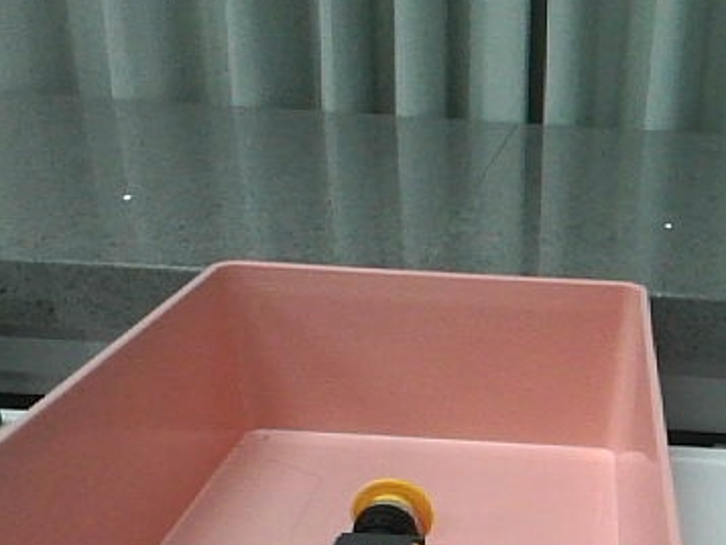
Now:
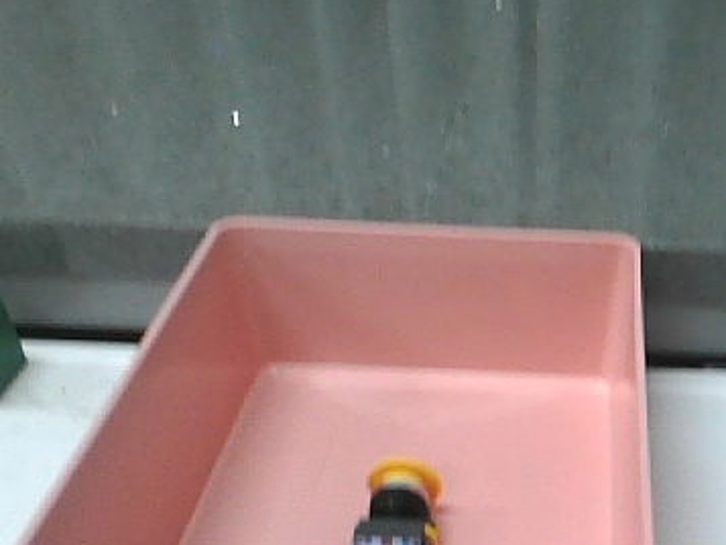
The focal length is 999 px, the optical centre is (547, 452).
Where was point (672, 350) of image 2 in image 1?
[680, 430]
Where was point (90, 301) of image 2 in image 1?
[75, 360]
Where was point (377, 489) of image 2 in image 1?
[362, 510]
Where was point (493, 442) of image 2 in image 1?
[490, 493]
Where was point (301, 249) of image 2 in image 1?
[299, 291]
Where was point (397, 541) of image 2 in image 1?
out of view
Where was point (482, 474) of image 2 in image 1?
[479, 520]
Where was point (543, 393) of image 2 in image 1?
[546, 455]
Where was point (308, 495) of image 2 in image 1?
[285, 532]
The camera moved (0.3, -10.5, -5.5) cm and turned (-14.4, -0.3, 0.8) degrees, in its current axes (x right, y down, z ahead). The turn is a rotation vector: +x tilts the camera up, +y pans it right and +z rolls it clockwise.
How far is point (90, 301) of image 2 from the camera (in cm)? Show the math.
Same point in image 1: (75, 360)
Lens distortion: small
With the camera's turn undone = (75, 360) rotated by (14.4, 0.3, -0.8) degrees = (52, 103)
Parallax in y = 103 − 301 = -198 px
Pixels from centre = 103 − 452 = -349 px
Depth = (focal length × move down − pixels from centre × move ahead) / parallax = (999 × (-10.5) − (-349) × (-5.5)) / (-198) = (-10489.5 − 1919.5) / (-198) = -12409 / (-198) = 62.7 cm
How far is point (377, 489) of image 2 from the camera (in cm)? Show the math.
Same point in image 1: (362, 510)
Lens distortion: small
With the camera's turn undone = (362, 510) rotated by (14.4, 0.3, -0.8) degrees = (363, 259)
Parallax in y = 259 − 489 = -230 px
Pixels from centre = 259 − 452 = -193 px
Depth = (focal length × move down − pixels from centre × move ahead) / parallax = (999 × (-10.5) − (-193) × (-5.5)) / (-230) = (-10489.5 − 1061.5) / (-230) = -11551 / (-230) = 50.2 cm
